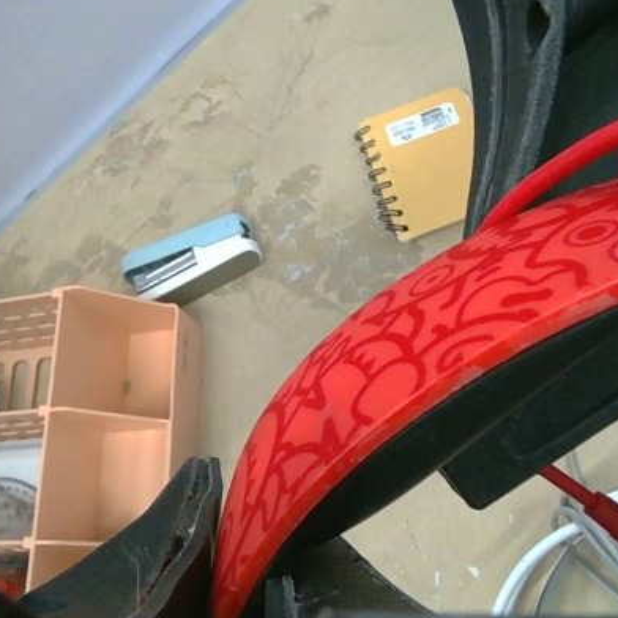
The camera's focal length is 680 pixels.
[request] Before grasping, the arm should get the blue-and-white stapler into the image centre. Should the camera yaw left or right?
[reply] left
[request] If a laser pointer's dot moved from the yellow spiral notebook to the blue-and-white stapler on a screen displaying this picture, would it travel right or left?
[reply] left
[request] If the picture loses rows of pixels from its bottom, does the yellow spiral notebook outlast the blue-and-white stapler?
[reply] yes
